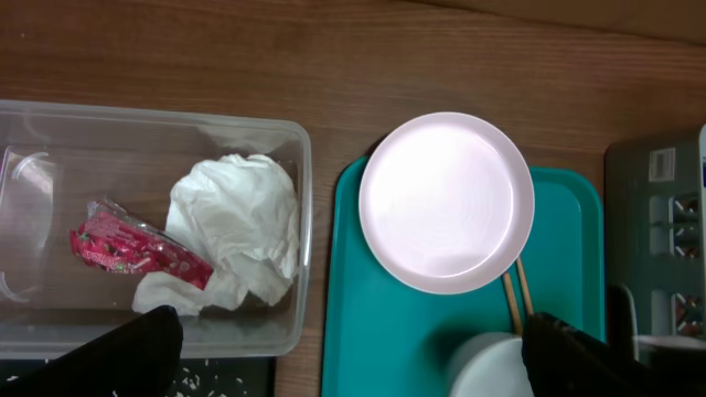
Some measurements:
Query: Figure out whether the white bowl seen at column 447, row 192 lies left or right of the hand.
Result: right
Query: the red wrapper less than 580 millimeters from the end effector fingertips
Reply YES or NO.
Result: YES
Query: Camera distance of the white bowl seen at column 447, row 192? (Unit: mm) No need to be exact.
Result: 389
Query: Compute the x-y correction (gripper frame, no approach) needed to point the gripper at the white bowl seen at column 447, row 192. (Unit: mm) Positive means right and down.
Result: [101, 92]
